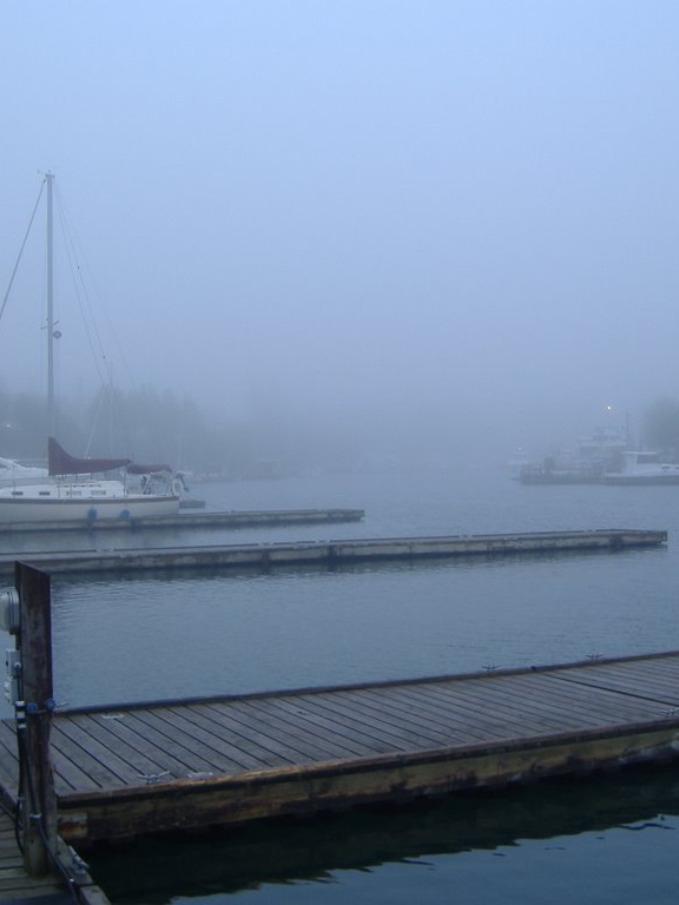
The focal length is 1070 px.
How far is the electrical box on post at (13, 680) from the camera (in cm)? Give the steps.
Edge pixels: (13, 648), (13, 706)
Physical span ≈ 28.7 cm
Span in pixels = 706 - 648 = 58 px
Distance = focal length × physical span / span in pixels = 1070 × 28.7 / 58 = 529.5 cm
